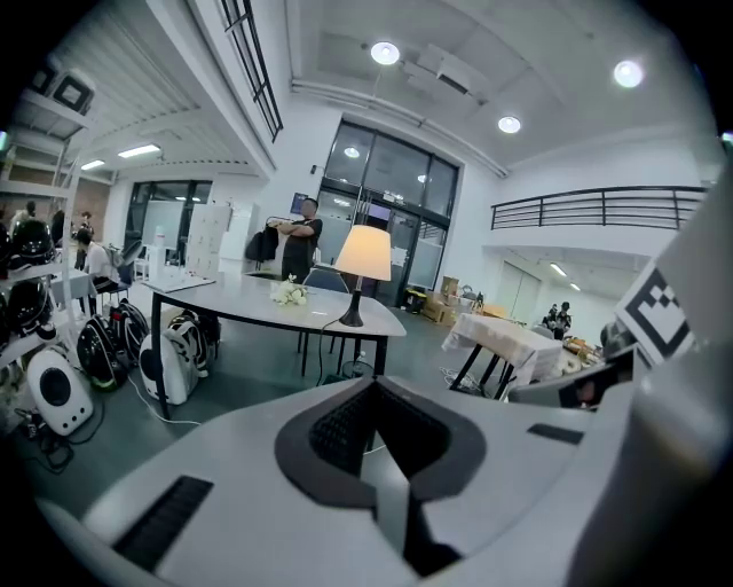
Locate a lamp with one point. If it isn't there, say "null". (363, 253)
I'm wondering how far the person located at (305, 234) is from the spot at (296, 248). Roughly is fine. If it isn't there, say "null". 0.2 m
